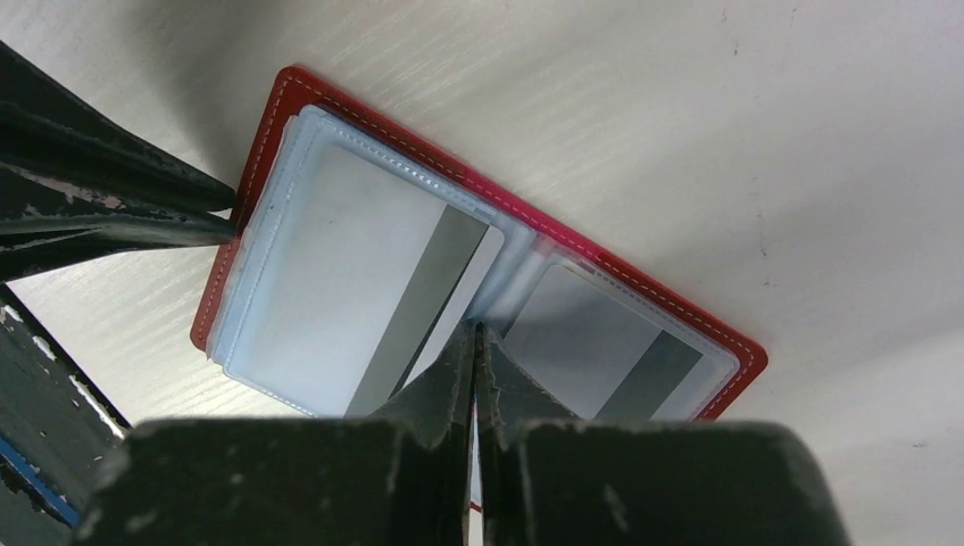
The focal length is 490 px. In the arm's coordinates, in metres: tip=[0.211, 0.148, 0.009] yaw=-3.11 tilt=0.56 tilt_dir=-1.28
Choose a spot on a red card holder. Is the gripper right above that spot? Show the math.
Red card holder: pixel (299, 90)
Spot straight below the gripper: (476, 323)
Offset right in the image ≈ -0.050 m
Offset up in the image ≈ 0.069 m
Image right, in the arm's axes = (cos(yaw), sin(yaw)) = (cos(-3.11), sin(-3.11)) = (-1.000, -0.032)
Image up, in the arm's axes = (-sin(yaw), cos(yaw)) = (0.032, -1.000)
Move = offset right × image right + offset up × image up = -0.050 × (-1.000, -0.032) + 0.069 × (0.032, -1.000) = (0.052, -0.067) m
Goal = tip + move = (0.211, 0.148) + (0.052, -0.067) = (0.263, 0.081) m
Length of the move = √(0.052² + (-0.067)²) = 0.085 m
Lined up (within 0.02 m)? 0.085 ≥ 0.02, so no
